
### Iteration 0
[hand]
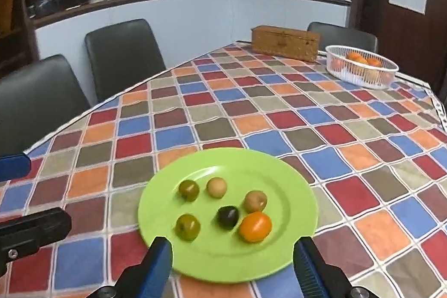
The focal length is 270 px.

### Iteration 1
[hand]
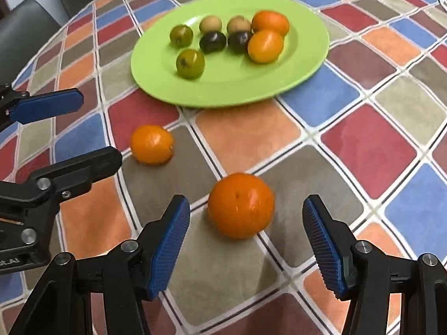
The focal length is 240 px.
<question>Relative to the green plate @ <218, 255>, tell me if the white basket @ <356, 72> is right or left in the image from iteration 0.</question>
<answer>right</answer>
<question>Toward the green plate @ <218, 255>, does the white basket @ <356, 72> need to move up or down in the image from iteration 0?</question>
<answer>down</answer>
